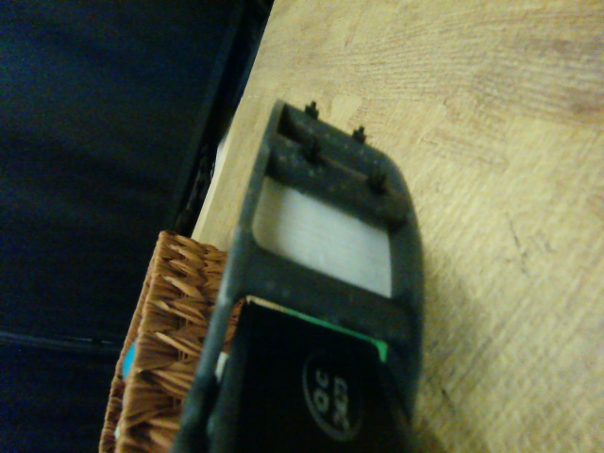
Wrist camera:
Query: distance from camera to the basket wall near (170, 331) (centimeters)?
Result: 16.0 cm.
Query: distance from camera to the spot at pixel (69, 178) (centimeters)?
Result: 47.3 cm.
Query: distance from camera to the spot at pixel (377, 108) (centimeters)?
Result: 15.4 cm.
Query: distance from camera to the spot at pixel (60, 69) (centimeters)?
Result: 43.2 cm.
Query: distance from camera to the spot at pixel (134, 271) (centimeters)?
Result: 54.9 cm.
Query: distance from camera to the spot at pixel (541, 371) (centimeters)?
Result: 6.3 cm.
